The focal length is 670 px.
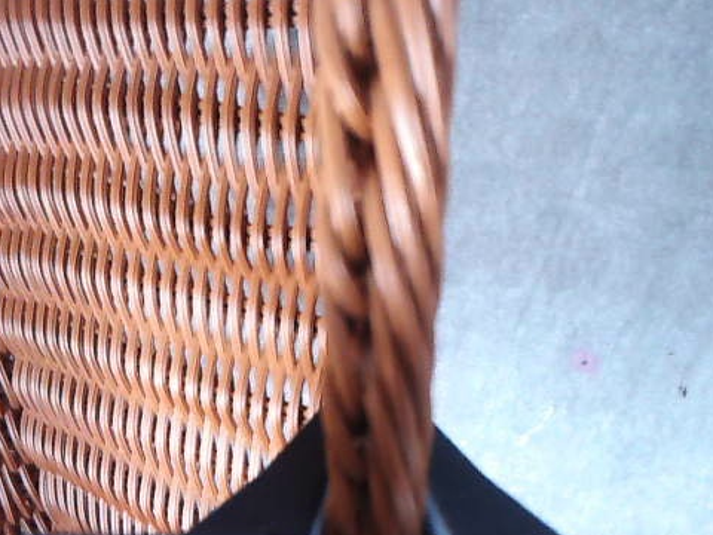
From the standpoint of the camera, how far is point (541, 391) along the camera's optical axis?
28.5 cm

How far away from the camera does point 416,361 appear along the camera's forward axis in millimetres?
82

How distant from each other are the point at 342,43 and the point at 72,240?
15.9cm

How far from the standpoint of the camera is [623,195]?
0.846 ft

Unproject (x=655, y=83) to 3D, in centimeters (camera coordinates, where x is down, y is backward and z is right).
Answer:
(-6.8, -24.7, 11.1)

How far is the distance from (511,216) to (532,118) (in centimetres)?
4.0

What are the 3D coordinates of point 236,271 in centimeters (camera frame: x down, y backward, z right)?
(0.1, -17.9, -3.2)

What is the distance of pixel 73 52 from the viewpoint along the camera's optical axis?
0.197 m

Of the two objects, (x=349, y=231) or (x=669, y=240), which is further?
(x=669, y=240)

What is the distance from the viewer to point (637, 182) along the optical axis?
25.5cm

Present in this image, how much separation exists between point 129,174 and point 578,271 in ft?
0.572

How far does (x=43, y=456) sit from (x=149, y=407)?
0.060 meters

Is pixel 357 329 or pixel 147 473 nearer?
pixel 357 329

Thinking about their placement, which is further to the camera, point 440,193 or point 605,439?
point 605,439

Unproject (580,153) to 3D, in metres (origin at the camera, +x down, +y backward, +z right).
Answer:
(-0.045, -0.262, 0.088)

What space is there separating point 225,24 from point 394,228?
112mm

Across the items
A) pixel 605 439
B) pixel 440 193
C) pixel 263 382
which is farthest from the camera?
pixel 605 439

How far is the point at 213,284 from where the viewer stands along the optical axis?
0.604 ft

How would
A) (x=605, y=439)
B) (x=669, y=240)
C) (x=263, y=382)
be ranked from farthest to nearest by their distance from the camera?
(x=605, y=439) > (x=669, y=240) > (x=263, y=382)

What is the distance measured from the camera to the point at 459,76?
275mm

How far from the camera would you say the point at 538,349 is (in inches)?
11.10

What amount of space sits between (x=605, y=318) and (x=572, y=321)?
0.042ft

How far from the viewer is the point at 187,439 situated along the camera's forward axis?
19.7 cm
